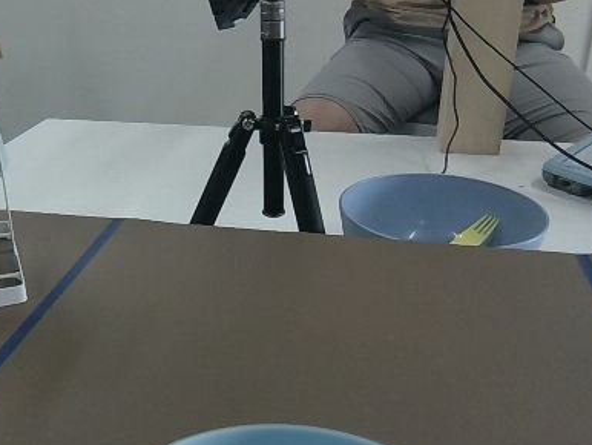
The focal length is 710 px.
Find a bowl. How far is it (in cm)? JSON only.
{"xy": [425, 207], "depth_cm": 77.1}
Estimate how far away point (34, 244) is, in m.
0.609
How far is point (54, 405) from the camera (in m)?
0.414
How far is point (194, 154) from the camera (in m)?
1.159
